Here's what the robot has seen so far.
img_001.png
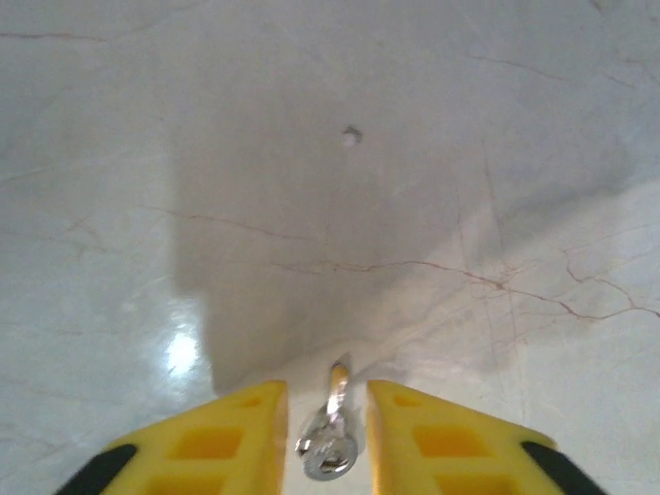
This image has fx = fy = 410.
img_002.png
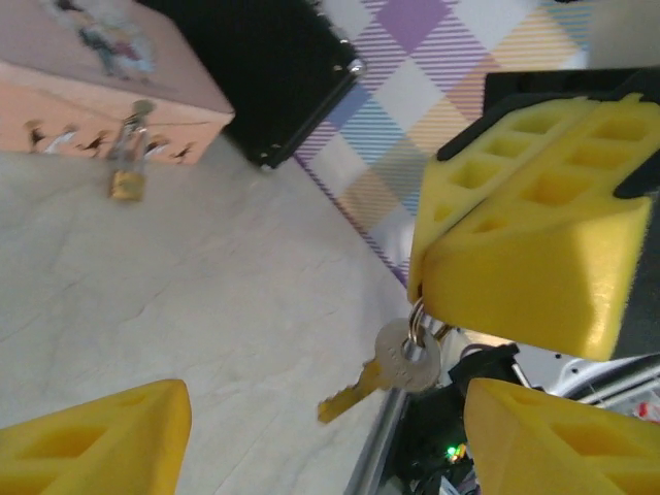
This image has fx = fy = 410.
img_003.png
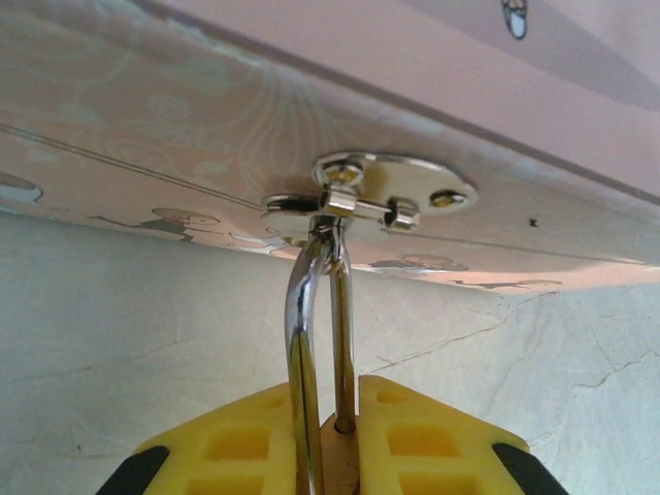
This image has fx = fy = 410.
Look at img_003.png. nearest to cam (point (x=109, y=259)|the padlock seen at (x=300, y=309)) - The padlock seen at (x=300, y=309)
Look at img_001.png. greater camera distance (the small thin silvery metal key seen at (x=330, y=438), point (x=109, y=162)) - The small thin silvery metal key seen at (x=330, y=438)
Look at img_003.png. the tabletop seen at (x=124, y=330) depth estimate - 0.111 m
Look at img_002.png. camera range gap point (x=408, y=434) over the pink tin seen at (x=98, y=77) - 0.116 m
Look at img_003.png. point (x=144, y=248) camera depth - 0.116 m
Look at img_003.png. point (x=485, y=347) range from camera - 0.166 m
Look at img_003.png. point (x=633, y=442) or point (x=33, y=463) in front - Point (x=33, y=463)
